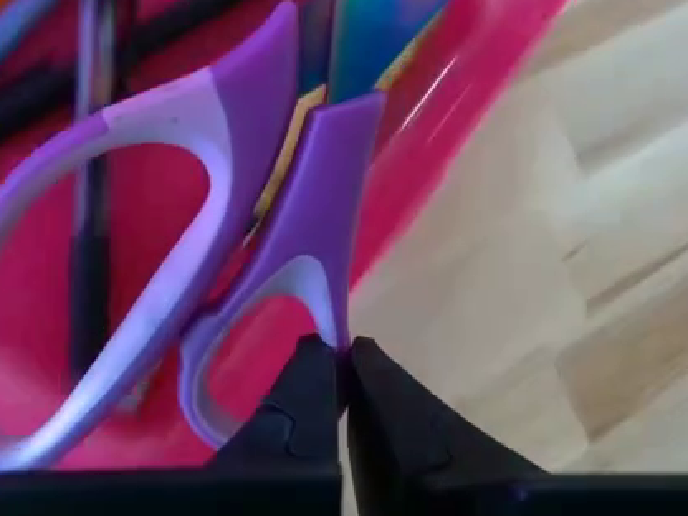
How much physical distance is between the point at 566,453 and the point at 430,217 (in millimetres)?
101

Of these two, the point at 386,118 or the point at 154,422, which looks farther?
the point at 386,118

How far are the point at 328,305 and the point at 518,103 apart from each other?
13.5cm

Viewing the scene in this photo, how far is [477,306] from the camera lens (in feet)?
0.622

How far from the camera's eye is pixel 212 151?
9.0 centimetres

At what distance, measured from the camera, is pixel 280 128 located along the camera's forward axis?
0.295 feet

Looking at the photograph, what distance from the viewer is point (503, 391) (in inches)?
7.55

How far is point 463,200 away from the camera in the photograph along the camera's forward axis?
190 millimetres

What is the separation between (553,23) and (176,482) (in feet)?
0.721

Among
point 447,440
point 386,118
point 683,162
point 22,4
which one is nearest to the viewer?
point 447,440

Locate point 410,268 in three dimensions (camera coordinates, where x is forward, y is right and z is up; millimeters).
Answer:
(181, 22, -4)

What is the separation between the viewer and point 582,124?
21.0cm

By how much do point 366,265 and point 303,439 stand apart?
11.1 cm

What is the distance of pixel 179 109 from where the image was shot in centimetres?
8.8

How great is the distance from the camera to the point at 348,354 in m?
0.098

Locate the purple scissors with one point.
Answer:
(156, 253)

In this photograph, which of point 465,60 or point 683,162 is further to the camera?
point 683,162

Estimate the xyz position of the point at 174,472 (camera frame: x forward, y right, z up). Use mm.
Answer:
(36, -12, -15)
